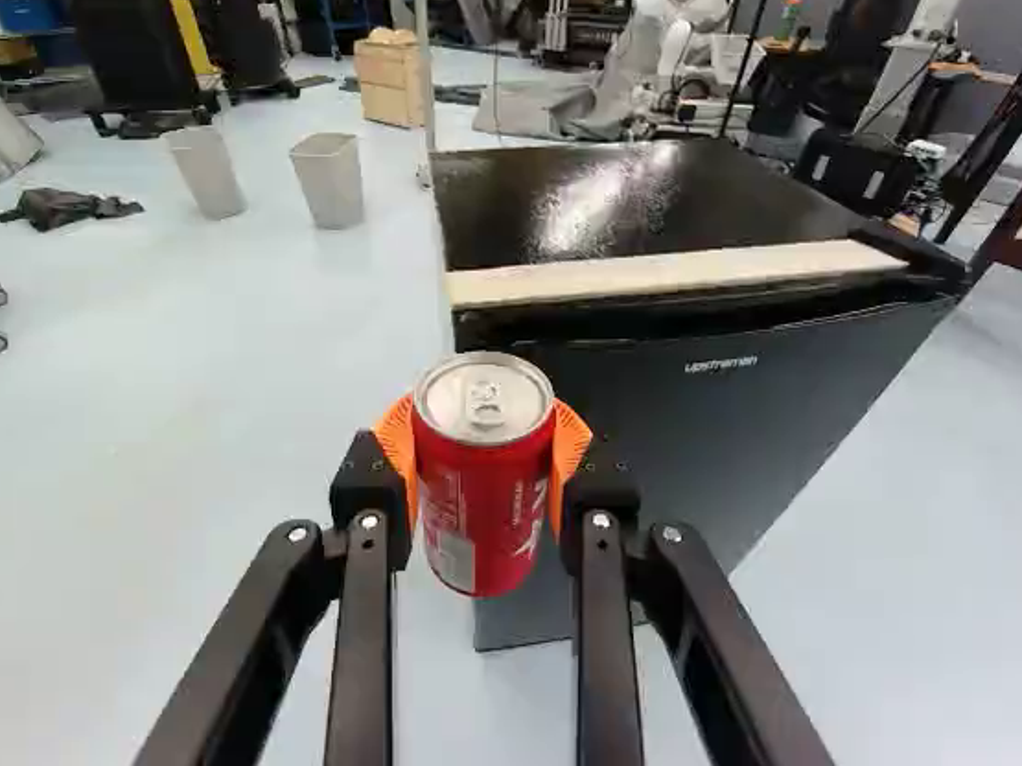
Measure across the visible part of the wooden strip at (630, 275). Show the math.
Real size: about 42.4 cm
Edge pixels: (448, 290), (887, 256)
Size in pixels = sqrt((887 - 448)^2 + (290 - 256)^2) = 440 px
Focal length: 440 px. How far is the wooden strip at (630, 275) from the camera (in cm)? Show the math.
Distance = focal length * real size / size in pixels = 440 * 42.4 / 440 = 42.4 cm
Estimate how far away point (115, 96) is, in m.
3.378
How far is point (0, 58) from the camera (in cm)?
363.6
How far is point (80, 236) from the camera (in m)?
2.129
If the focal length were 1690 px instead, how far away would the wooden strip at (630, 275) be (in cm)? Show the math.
Distance = focal length * real size / size in pixels = 1690 * 42.4 / 440 = 162.9 cm
